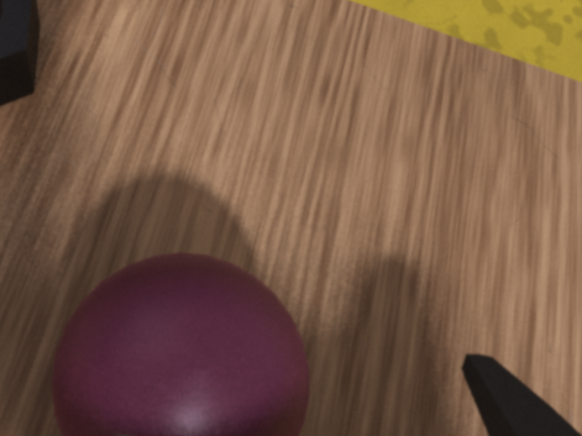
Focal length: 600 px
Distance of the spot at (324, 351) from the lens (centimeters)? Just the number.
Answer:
13.2
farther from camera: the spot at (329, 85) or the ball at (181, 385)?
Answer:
spot at (329, 85)
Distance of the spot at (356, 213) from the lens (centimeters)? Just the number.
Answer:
14.7
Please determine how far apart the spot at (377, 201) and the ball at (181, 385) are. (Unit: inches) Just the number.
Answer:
3.3
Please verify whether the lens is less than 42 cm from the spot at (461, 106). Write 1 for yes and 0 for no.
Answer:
1
